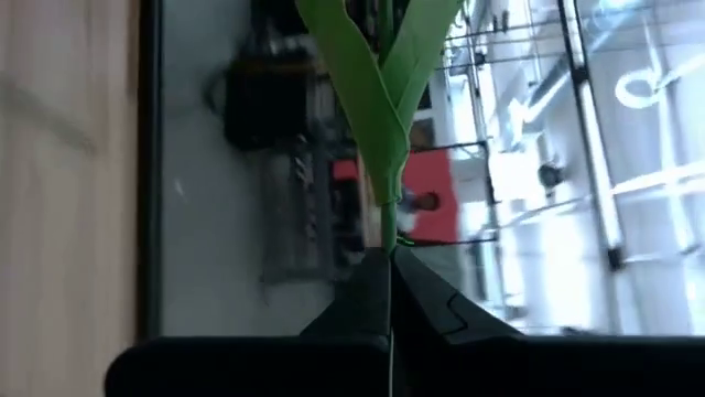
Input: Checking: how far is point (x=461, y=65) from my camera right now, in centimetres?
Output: Somewhere near 385.8 centimetres.
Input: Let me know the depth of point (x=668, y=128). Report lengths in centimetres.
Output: Depth: 301.9 centimetres.
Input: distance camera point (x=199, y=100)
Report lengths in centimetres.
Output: 205.6 centimetres from the camera.
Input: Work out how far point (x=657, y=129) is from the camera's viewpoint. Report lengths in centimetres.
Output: About 306.6 centimetres.
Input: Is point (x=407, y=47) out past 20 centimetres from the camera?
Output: No
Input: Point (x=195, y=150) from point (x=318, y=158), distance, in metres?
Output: Just about 1.333 metres.
